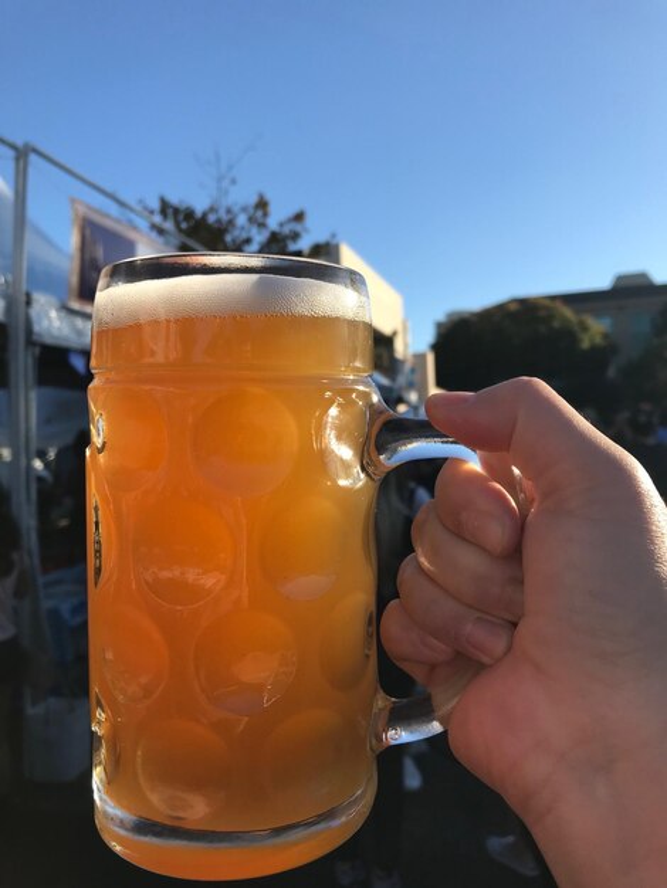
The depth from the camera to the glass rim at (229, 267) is 31.0 cm.
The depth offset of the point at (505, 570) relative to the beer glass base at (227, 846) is 4.8 cm.
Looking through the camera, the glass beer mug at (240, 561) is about 30.1 cm away.
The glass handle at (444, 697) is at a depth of 35.8 cm.
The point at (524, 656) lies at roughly 33.6 cm from the camera.
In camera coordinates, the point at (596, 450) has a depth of 32.5 cm.
